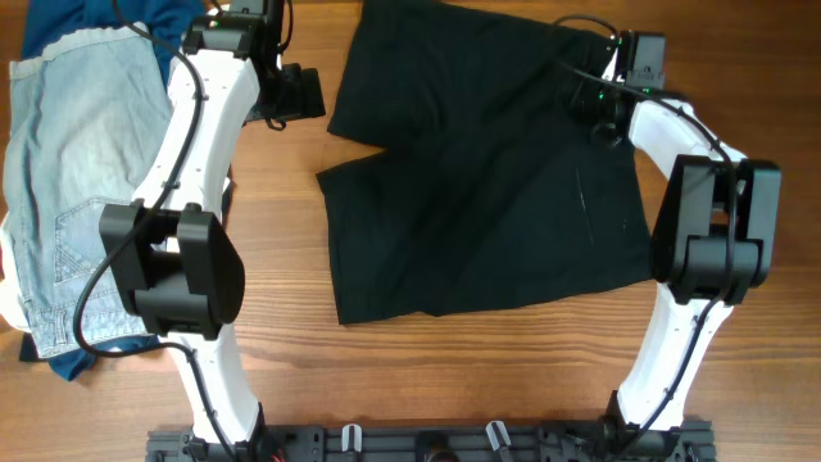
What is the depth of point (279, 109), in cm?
75.5
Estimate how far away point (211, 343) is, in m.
0.550
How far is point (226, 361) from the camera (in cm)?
60.1
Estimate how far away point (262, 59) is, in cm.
59.5
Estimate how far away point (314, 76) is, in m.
0.793
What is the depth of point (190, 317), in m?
0.520
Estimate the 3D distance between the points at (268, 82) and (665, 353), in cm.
52.2
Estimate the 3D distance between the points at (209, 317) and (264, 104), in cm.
30.4
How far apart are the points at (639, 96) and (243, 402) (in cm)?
59.5
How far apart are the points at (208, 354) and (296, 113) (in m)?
0.341
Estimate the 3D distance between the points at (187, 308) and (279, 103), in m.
0.320
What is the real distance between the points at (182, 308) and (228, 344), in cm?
10.2
